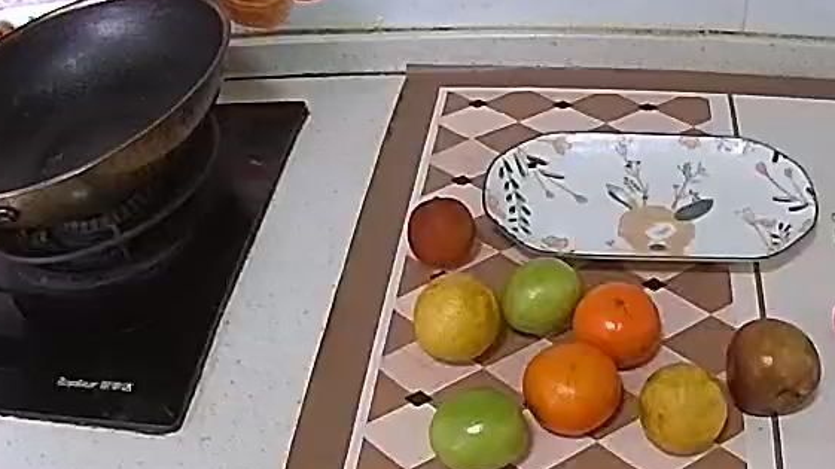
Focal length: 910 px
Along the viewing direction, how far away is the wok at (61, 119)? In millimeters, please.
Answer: ~794 mm
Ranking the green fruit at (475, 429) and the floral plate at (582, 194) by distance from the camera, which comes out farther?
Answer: the floral plate
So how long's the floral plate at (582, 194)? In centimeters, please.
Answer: ~28.3 cm
